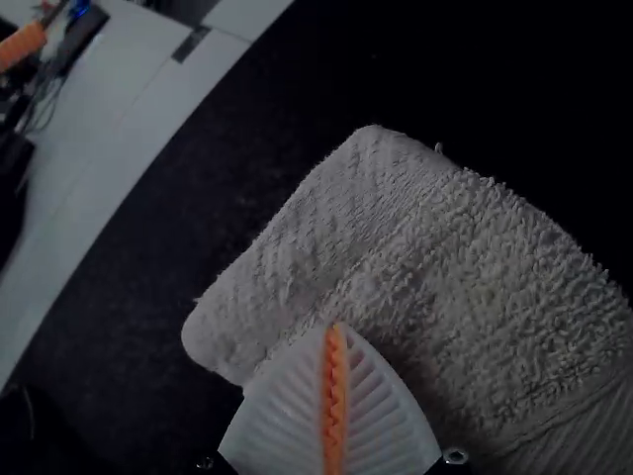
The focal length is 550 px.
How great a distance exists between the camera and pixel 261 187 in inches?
11.05

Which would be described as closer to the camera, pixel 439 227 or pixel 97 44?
pixel 439 227

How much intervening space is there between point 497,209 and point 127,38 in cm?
76.3

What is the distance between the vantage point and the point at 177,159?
0.357 meters

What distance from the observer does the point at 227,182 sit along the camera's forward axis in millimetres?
303

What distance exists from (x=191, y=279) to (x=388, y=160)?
201 mm

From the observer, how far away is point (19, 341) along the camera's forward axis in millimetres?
444

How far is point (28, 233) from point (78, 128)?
15.7 cm

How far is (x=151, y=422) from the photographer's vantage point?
251 millimetres

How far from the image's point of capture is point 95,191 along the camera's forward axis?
478 millimetres

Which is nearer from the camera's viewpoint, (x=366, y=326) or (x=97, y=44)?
(x=366, y=326)

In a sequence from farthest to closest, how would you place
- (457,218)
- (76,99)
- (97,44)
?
1. (97,44)
2. (76,99)
3. (457,218)

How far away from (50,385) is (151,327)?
0.435ft

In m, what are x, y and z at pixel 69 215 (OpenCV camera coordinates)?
(-0.255, -0.033, 0.495)

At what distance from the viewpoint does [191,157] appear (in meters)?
0.345

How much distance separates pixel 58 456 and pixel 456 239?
0.315 metres

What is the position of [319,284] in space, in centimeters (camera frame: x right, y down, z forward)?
(-0.1, 0.7, 10.9)

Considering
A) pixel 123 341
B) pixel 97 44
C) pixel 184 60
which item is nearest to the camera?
pixel 123 341

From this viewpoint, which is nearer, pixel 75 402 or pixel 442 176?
pixel 442 176

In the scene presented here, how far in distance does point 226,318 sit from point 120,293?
0.242 meters

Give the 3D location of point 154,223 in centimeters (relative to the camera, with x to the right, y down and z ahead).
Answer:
(-10.8, -1.6, 33.7)

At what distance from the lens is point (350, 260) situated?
0.351ft

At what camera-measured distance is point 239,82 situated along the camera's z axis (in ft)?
1.162
